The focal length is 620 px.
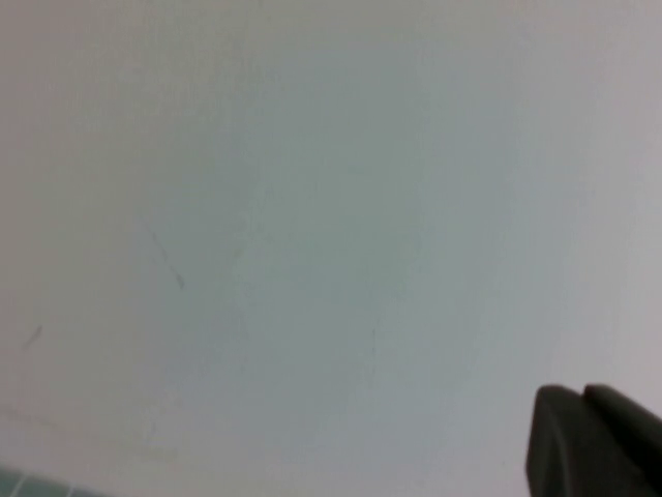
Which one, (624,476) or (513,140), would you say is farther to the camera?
(513,140)

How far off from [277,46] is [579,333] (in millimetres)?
326

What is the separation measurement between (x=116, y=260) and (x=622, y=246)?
0.394m

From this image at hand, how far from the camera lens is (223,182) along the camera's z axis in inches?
18.69

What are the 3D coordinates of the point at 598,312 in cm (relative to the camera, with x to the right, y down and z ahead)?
(21.9, 4.4, 50.2)

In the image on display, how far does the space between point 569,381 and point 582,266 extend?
101 mm

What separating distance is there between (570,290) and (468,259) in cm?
8.6

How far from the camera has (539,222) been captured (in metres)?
0.480

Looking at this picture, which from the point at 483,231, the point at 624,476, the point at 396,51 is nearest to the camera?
the point at 624,476

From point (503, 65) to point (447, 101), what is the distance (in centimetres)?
4.5

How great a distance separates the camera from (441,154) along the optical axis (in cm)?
46.4

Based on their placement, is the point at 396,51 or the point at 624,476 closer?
the point at 624,476

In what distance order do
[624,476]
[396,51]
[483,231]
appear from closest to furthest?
1. [624,476]
2. [396,51]
3. [483,231]

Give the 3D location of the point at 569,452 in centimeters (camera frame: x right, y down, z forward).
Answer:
(3.4, 2.7, 8.8)

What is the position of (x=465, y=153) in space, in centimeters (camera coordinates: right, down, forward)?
(10.5, -7.7, 46.4)

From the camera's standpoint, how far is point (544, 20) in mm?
435

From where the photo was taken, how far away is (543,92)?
17.73 inches

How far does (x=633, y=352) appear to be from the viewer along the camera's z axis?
0.513m

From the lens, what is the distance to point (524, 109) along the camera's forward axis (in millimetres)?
454

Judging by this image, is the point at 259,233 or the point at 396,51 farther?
the point at 259,233

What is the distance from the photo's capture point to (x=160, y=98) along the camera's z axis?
0.457 meters

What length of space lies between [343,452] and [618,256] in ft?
0.909

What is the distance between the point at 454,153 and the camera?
1.522ft
